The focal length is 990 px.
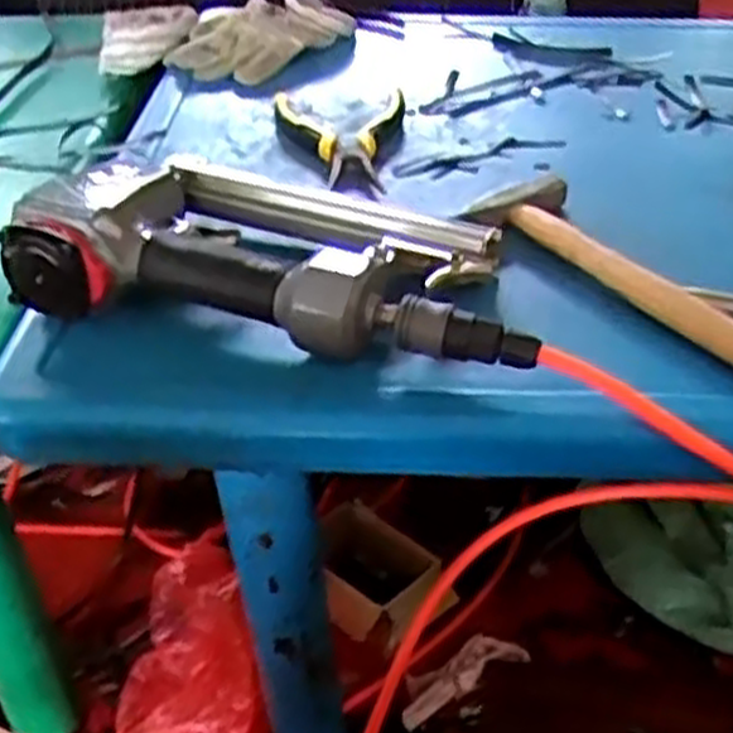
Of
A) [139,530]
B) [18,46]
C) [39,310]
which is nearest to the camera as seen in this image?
[39,310]

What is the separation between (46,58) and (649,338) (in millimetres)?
665

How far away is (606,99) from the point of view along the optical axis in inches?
32.72

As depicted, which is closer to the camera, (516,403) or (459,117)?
(516,403)

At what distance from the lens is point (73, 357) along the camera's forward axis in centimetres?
54.0

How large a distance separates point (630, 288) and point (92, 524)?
744 millimetres

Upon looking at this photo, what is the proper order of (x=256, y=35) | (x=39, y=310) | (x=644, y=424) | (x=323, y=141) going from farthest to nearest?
(x=256, y=35), (x=323, y=141), (x=39, y=310), (x=644, y=424)

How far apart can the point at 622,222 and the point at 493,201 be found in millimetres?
125

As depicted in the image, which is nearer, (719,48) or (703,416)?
(703,416)

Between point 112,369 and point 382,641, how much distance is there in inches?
19.09

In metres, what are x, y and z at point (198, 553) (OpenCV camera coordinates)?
(-0.160, 0.178, 0.945)

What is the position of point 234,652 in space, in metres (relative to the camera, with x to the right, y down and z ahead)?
(-0.117, 0.254, 0.873)

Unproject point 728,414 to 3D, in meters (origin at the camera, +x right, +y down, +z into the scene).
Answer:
(0.180, 0.024, 0.483)

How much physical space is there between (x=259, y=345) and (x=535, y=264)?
0.176 meters

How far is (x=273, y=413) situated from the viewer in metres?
0.507

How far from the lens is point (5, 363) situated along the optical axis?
0.530m

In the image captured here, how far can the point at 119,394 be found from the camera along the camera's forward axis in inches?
20.54

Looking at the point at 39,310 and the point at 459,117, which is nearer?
the point at 39,310

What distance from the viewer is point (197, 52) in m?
0.869

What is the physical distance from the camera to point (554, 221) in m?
0.610

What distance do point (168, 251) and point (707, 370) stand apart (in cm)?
29.2

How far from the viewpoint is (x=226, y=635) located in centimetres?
88.6

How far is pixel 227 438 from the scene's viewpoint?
50.1 cm
